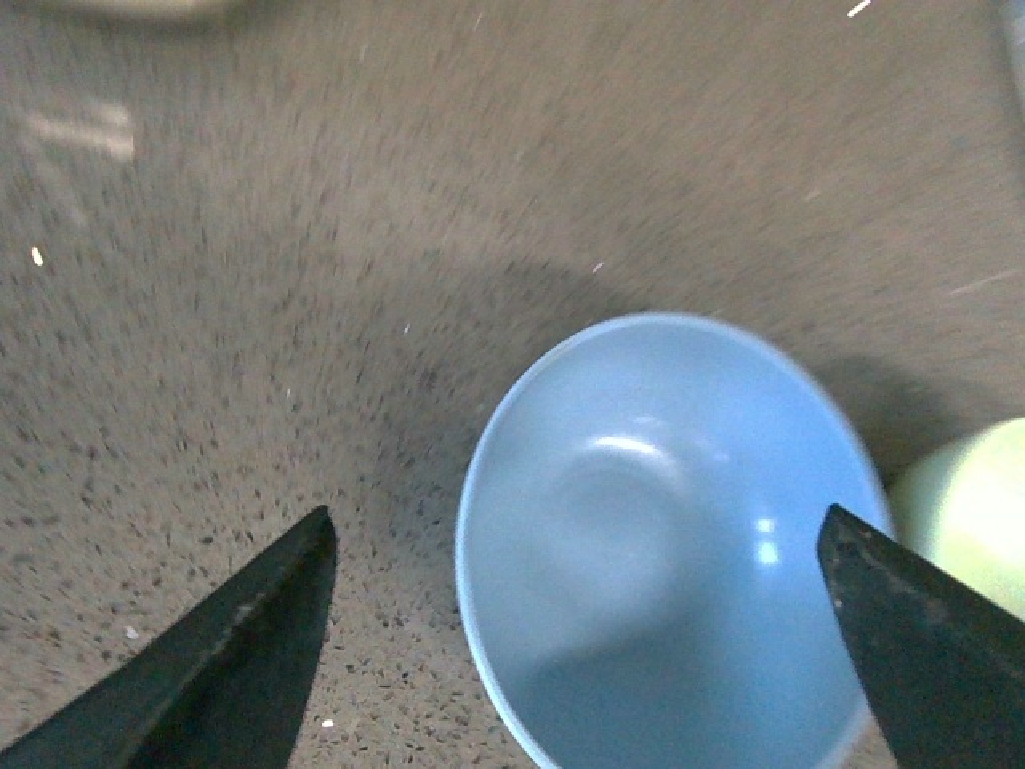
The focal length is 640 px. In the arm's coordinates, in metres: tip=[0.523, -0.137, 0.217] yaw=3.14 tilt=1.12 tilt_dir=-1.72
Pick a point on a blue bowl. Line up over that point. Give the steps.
Blue bowl: at (665, 547)
Spot straight below the gripper: (403, 675)
Error right in the picture ≈ 0.095 m
Error up in the picture ≈ 0.049 m
Picture right, in the arm's axes = (cos(yaw), sin(yaw)) = (cos(3.14), sin(3.14)) = (-1.000, 0.002)
Picture up, in the arm's axes = (-sin(yaw), cos(yaw)) = (-0.002, -1.000)
Move = error right × picture right + error up × picture up = 0.095 × (-1.000, 0.002) + 0.049 × (-0.002, -1.000) = (-0.095, -0.049) m
Target = tip + move = (0.523, -0.137) + (-0.095, -0.049) = (0.428, -0.186) m
Distance to move = √((-0.095)² + (-0.049)²) = 0.107 m
Lined up to begin with (within 0.02 m)? 0.107 ≥ 0.02, so no
